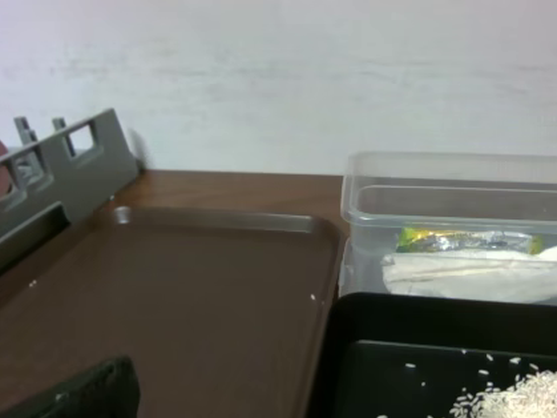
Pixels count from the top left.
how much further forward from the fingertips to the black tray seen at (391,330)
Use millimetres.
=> Approximately 200 mm
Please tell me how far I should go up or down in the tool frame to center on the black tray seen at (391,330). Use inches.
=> Down by 5.2 in
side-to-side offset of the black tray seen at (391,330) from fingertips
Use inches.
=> Right by 1.4 in
